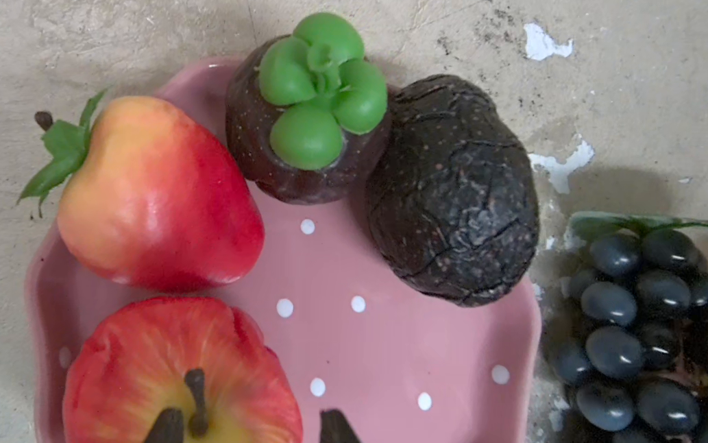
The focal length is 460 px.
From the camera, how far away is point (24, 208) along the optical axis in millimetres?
163

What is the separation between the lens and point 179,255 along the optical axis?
135 mm

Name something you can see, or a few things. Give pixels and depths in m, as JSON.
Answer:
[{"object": "dark bumpy avocado", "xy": [454, 191], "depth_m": 0.162}, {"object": "pink dotted fruit bowl", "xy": [393, 341], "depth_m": 0.204}, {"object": "green-topped mangosteen", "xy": [308, 114], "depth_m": 0.142}]

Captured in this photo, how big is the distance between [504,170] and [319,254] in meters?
0.076

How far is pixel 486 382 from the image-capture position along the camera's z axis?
0.213 meters

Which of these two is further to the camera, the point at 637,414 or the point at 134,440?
the point at 637,414

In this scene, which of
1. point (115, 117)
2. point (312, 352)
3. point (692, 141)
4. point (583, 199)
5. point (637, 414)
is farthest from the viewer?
point (692, 141)

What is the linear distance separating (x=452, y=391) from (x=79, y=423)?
151 mm

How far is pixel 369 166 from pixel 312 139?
31mm

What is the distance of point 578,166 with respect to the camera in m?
0.269

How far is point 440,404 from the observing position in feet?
0.683

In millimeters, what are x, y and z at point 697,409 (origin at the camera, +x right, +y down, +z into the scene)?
(118, 61, 204)

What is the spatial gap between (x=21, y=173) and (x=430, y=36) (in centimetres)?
20.7

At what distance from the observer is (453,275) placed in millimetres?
171

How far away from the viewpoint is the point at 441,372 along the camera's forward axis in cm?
21.0

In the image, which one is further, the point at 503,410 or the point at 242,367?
the point at 503,410

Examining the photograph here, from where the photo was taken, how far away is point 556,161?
264 mm

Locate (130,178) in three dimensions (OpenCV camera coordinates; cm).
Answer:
(-6.5, -1.1, 12.4)
